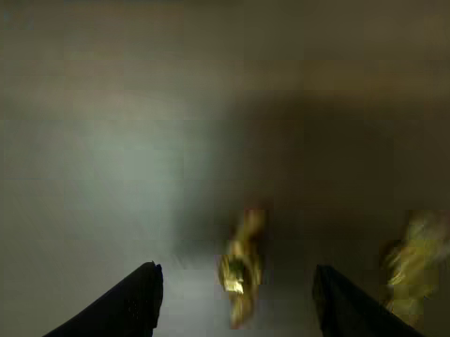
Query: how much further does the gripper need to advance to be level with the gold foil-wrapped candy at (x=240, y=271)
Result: 36 mm.
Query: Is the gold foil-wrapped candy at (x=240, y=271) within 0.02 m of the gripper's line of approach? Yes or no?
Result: No.
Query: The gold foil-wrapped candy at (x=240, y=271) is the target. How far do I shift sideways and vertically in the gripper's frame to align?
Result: Left 2 mm, then down 41 mm.
